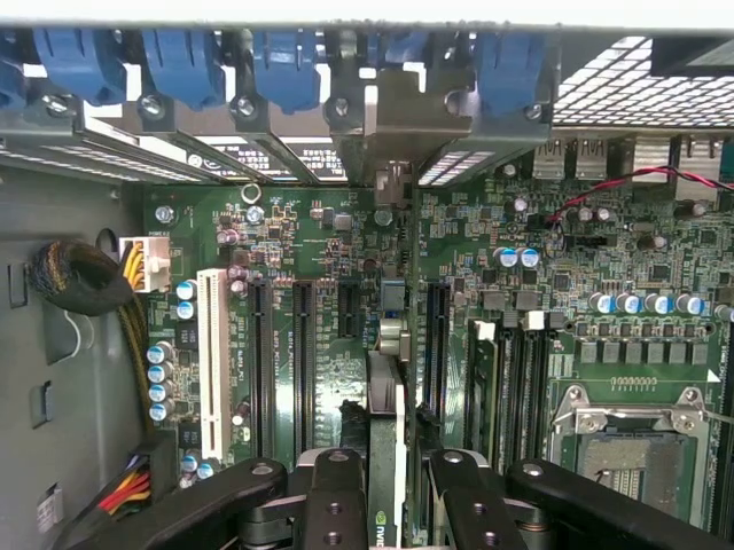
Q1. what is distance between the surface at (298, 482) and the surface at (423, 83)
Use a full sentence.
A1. The real-world distance between the surface at (298, 482) and the surface at (423, 83) is approximately 3.6 inches.

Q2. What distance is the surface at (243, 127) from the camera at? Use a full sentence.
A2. Measured from the camera, the surface at (243, 127) is 3.9 inches away.

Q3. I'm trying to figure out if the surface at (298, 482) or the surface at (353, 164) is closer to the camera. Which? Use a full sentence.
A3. Looking at the surface at (298, 482) and the surface at (353, 164), what sits nearer the lens is the surface at (298, 482).

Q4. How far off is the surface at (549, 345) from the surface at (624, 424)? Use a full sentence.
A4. The distance of the surface at (624, 424) from the surface at (549, 345) is about 2.1 inches.

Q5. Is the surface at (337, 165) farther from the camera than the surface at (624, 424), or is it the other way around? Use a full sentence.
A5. Of the two, the surface at (337, 165) and the surface at (624, 424), the farther is the surface at (624, 424).

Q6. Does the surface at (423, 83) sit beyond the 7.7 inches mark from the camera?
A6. Nope.

